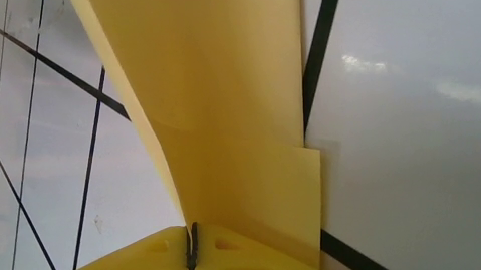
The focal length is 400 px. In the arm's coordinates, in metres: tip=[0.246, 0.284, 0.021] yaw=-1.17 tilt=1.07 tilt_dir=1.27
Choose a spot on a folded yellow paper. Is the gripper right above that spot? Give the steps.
Folded yellow paper: pixel (205, 7)
Where the gripper would land: (230, 241)
Gap right in the image: about 0.006 m (measured in the arm's xy plane; from this camera angle, the point appears left of the landing spot)
Gap up in the image: about 0.057 m
Image right, in the arm's axes = (cos(yaw), sin(yaw)) = (cos(-1.17), sin(-1.17)) = (0.390, -0.921)
Image up, in the arm's axes = (-sin(yaw), cos(yaw)) = (0.921, 0.390)
Move = gap right * image right + gap up * image up = 0.006 * (0.390, -0.921) + 0.057 * (0.921, 0.390) = (0.055, 0.017) m
Target = tip + move = (0.246, 0.284) + (0.055, 0.017) = (0.301, 0.301) m
Distance to move = sqrt(0.055^2 + 0.017^2) = 0.058 m
Lined up (within 0.02 m)? 0.058 >= 0.02, so no
